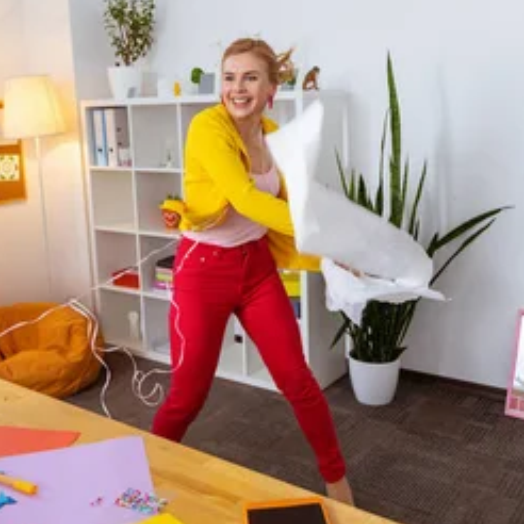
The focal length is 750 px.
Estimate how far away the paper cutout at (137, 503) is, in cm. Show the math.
Edge pixels: (119, 495), (164, 508)
Actual size ≈ 7.8 cm
Apparent size = √((164 - 119)² + (508 - 495)²) = 47 px
Distance from the camera = focal length · actual size / apparent size = 750 · 7.8 / 47 = 124.5 cm
